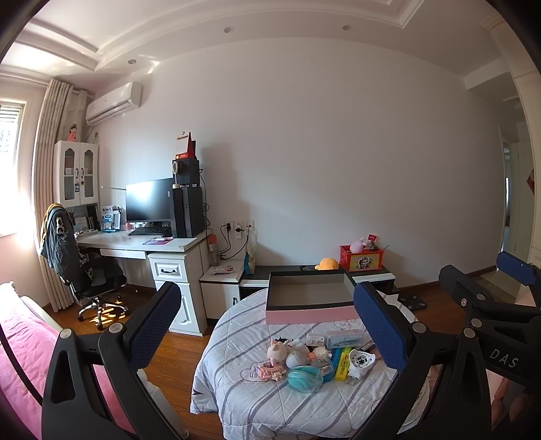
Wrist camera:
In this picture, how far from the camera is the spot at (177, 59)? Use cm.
157.8 centimeters
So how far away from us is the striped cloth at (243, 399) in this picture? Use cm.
27.3 centimeters
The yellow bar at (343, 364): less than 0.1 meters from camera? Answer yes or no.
no
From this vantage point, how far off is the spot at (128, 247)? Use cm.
128.6 centimeters
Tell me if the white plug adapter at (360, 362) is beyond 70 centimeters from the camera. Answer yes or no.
no
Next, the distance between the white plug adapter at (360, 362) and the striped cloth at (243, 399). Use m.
0.240 meters
